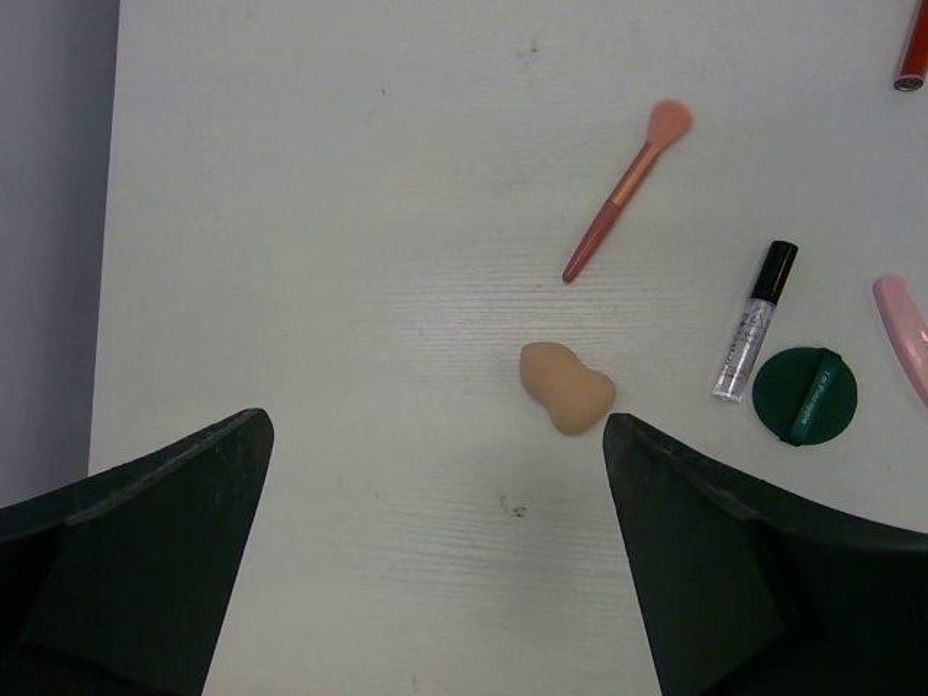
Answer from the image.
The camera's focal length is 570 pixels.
A vertical line sweeps across the photo from right to left. Which does it reach last, the beige foam sponge at (574, 392) or the pink brush at (904, 319)? the beige foam sponge
Would 'it's to the left of the beige foam sponge at (574, 392)' be a correct hint for locating the pink brush at (904, 319) in this photo? no
